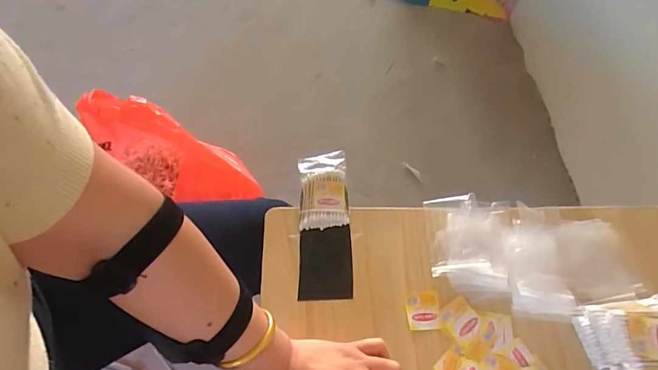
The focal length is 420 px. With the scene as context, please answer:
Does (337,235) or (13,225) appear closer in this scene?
(13,225)

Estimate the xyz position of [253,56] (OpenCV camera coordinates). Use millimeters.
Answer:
(-255, -431, 1424)

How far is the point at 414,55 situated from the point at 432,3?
0.314 meters

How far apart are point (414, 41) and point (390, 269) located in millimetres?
1122

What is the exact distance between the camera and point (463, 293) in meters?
0.489

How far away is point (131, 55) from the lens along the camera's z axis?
160.6 centimetres

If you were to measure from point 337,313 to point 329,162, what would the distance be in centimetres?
19.9

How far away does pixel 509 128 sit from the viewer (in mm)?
1211

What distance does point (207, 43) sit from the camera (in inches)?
56.80

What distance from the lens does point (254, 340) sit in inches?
14.47

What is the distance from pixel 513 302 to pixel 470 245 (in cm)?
7.8

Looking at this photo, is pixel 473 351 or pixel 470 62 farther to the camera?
pixel 470 62

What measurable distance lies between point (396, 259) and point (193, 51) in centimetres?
124.5

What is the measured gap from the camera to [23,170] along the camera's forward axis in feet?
0.687

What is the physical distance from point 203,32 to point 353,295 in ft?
4.053

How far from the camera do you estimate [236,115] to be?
1423 millimetres

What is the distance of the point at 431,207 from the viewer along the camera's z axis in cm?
55.0

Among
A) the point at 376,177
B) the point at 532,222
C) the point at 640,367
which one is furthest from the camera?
the point at 376,177

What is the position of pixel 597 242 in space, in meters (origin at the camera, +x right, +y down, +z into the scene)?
(0.331, 0.071, 0.526)

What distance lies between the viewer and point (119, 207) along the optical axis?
0.262 metres

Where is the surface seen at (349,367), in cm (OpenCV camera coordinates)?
(2.0, 17.5, 40.5)

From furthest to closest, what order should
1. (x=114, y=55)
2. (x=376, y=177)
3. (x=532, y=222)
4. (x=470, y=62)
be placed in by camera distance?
(x=114, y=55)
(x=470, y=62)
(x=376, y=177)
(x=532, y=222)

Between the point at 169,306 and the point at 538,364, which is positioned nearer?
the point at 169,306
